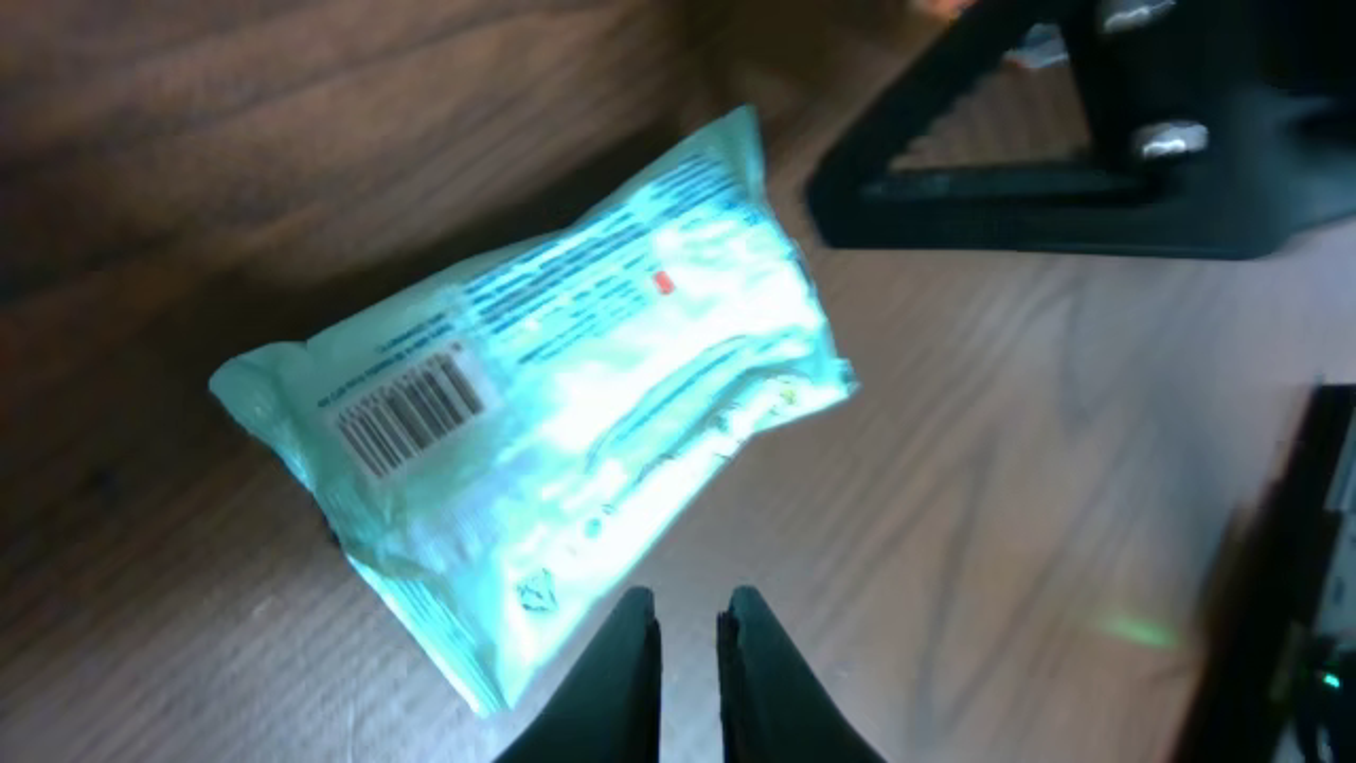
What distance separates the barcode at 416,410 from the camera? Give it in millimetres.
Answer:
Around 126 millimetres
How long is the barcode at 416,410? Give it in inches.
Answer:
Around 1 inch
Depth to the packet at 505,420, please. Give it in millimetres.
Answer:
Around 132 millimetres
